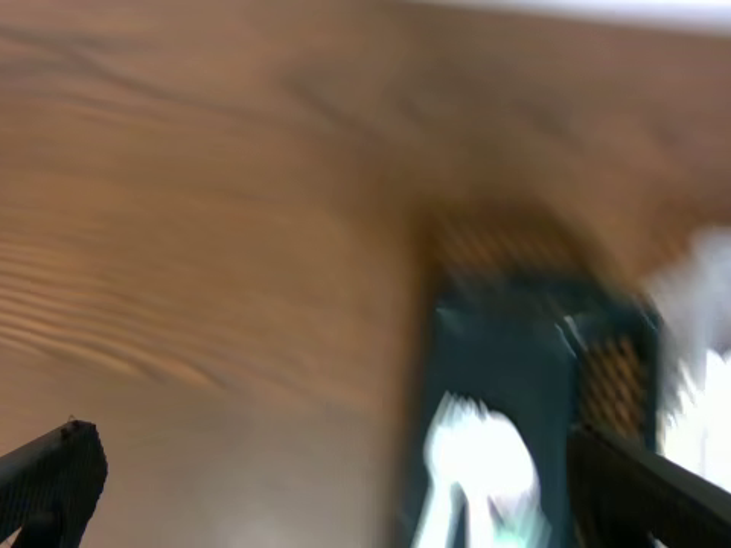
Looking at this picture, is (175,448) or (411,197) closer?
(175,448)

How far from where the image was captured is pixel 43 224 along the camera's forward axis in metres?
0.38

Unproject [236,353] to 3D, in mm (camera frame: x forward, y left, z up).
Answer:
(357, 95, -59)

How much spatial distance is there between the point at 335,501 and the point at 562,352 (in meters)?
0.19

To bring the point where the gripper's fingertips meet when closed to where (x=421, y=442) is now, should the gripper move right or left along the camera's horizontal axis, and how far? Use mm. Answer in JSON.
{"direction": "right", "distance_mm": 46}

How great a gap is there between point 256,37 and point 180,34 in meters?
0.07

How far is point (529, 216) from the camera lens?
381 mm

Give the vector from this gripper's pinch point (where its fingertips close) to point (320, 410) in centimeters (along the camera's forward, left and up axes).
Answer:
(25.3, 2.4, -6.2)

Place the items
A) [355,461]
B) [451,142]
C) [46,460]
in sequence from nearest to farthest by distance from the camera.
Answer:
[46,460] → [355,461] → [451,142]

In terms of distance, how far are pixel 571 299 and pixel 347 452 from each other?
0.19 m

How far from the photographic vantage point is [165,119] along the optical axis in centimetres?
40.1

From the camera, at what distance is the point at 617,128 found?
1.302ft

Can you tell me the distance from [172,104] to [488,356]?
323 mm

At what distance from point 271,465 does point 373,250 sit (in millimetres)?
171

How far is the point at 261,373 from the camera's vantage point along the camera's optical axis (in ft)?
1.16

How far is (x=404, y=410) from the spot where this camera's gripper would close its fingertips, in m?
0.26

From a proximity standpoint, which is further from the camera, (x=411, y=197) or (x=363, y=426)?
(x=411, y=197)

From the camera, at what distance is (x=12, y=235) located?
378 mm

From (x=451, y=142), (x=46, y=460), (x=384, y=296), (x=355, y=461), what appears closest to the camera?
(x=46, y=460)

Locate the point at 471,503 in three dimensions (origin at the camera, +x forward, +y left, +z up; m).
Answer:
(0.332, -0.069, -0.152)

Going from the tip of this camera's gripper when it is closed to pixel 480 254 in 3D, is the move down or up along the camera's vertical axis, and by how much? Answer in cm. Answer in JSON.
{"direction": "up", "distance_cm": 4.8}

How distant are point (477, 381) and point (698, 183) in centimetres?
22.5

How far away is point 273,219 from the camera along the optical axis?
1.250 ft

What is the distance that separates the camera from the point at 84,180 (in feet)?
1.28

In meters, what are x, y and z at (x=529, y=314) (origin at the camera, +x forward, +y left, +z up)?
(0.361, -0.115, -0.029)

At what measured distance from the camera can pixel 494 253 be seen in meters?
0.37

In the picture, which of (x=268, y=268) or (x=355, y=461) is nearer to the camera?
(x=355, y=461)
